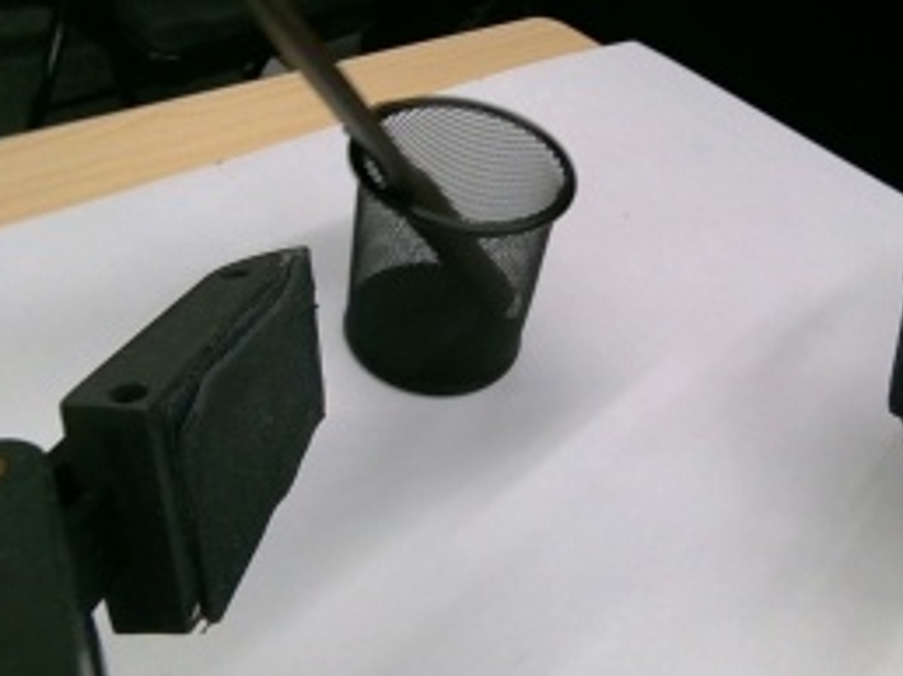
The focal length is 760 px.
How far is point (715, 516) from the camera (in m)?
0.321
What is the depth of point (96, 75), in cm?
144.7
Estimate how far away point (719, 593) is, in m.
0.295
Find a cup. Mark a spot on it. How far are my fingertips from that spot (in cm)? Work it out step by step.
Where the fingertips would meet: pixel (628, 334), depth ≈ 11.2 cm
Cup: pixel (442, 264), depth ≈ 28.3 cm
Ahead = object depth - fingertip depth = 28.3 - 11.2 = 17.1 cm
Right of the fingertips ≈ -5.3 cm
Down from the fingertips ≈ -1.6 cm
Distance = √(ahead² + right² + down²) = √(17.1² + (-5.3)² + (-1.6)²) = 18.0 cm
